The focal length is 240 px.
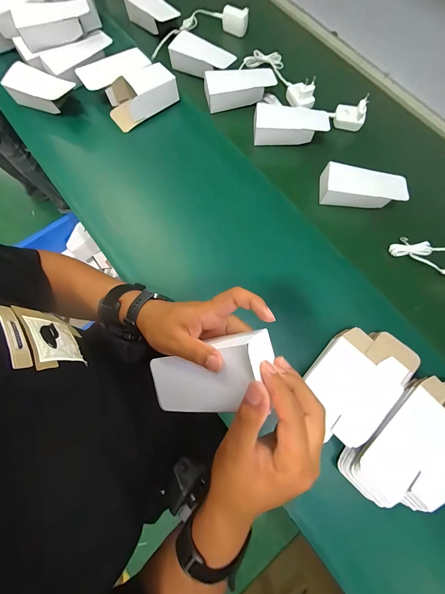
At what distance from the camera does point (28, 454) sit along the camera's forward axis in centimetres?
32.3

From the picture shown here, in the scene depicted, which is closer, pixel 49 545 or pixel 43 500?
pixel 49 545

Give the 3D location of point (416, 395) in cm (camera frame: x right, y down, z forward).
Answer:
(27.6, 13.9, 34.5)

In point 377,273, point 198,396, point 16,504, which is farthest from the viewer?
point 377,273

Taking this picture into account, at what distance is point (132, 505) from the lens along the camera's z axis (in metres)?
0.311

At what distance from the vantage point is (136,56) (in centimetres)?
51.7

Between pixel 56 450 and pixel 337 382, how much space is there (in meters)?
0.407

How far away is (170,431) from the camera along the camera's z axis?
1.231ft

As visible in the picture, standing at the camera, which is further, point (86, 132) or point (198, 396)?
point (86, 132)

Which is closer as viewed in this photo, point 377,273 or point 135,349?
point 135,349

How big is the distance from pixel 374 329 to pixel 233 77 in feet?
1.927

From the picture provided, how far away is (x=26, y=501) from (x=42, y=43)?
831 mm

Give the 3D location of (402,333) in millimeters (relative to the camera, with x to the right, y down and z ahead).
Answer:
(301, 61, 405)

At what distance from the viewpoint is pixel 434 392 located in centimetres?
34.7

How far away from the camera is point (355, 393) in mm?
352

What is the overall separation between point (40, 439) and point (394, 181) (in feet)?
2.322

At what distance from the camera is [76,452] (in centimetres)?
34.3

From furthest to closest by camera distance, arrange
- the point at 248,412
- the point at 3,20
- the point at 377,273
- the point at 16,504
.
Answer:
the point at 3,20
the point at 377,273
the point at 16,504
the point at 248,412

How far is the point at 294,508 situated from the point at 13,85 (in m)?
0.901

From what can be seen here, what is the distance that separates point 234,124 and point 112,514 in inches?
28.05

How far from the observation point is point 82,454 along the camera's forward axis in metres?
0.342

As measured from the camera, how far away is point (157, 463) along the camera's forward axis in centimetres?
34.7

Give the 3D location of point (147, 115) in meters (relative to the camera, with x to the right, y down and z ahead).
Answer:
(-0.161, -0.390, 0.521)
